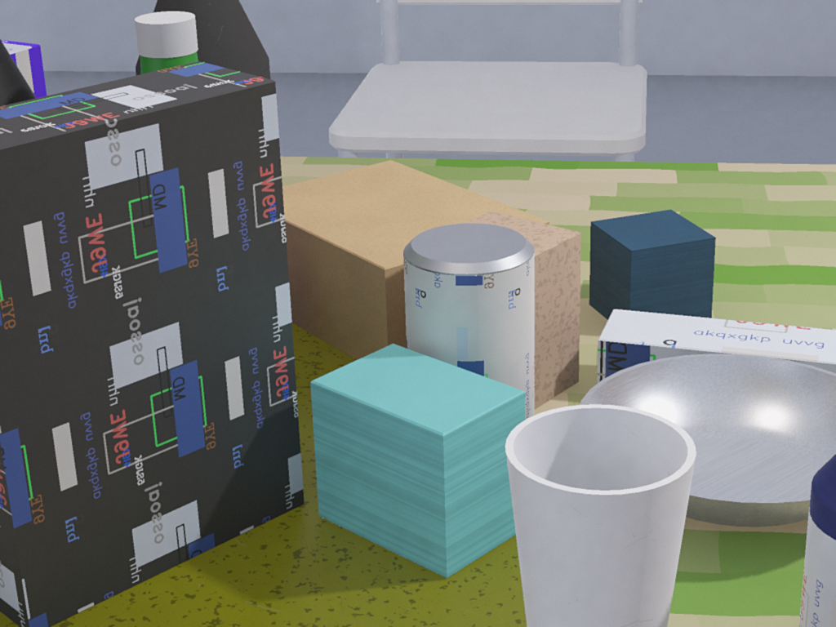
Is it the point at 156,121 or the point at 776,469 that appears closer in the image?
the point at 156,121

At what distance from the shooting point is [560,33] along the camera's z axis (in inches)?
162.35

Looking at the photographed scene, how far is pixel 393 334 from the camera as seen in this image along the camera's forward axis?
2.884 feet

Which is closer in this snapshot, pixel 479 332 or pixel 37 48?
pixel 479 332

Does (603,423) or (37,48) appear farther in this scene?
(37,48)

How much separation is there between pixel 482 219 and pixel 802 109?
3.081 metres

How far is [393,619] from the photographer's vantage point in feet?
2.170

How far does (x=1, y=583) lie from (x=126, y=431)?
88 millimetres

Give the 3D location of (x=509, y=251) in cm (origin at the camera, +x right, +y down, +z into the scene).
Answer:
(4.5, -3.1, 73.7)

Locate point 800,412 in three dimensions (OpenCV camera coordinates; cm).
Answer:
(20.5, 5.3, 79.6)

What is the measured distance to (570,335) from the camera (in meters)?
0.856

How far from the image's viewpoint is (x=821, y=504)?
586 millimetres

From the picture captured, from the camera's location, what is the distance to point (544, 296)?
82.6cm

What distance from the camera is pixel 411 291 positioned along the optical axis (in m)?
0.743

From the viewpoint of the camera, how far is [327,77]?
4.211 m

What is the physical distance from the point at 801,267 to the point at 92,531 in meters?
0.569

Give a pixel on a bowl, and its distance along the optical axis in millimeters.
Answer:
(739, 429), 803 millimeters

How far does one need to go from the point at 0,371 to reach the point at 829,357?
44.4 centimetres
